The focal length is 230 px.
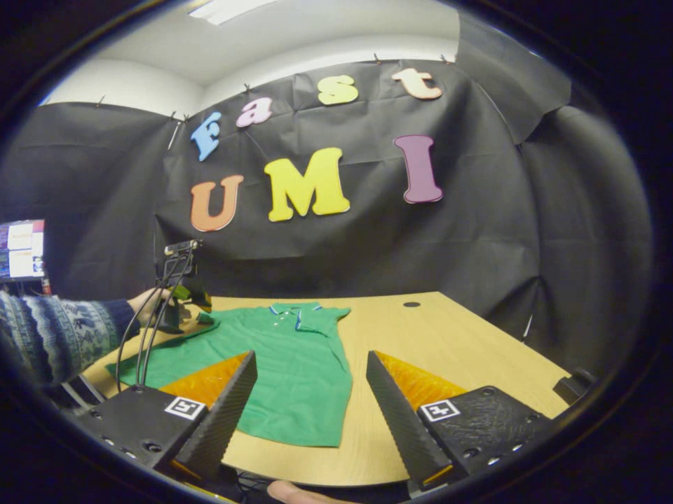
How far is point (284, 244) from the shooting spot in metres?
0.881

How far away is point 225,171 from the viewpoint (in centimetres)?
96.2

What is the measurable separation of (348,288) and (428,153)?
0.673 metres

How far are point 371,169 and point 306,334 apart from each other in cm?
67.1

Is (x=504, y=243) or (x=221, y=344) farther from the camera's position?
(x=504, y=243)

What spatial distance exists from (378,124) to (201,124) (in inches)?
44.33

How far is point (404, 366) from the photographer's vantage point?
0.382 feet

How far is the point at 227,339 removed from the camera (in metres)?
0.446

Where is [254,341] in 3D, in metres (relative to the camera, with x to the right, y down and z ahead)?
(-0.183, 0.231, 0.447)

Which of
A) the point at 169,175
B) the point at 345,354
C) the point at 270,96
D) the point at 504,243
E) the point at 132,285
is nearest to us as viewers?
the point at 345,354

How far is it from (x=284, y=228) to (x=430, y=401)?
86.6 centimetres

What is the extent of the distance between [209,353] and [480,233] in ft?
2.983

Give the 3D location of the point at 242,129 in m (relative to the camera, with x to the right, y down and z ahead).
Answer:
(-0.474, -0.749, 0.941)

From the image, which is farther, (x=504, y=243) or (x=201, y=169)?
(x=201, y=169)

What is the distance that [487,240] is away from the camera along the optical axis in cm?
67.6

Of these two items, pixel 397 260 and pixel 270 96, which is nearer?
pixel 397 260

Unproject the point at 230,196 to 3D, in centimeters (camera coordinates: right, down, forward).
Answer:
(-49.4, -30.4, 94.1)

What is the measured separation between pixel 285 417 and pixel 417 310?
0.499 meters

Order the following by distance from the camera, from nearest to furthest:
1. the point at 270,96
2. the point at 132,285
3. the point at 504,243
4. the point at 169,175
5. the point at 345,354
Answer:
the point at 345,354, the point at 504,243, the point at 132,285, the point at 270,96, the point at 169,175

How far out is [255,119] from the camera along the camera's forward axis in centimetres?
92.1

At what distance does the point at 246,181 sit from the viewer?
929 millimetres

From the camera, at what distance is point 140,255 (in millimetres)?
844

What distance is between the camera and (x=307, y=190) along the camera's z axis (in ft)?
2.802
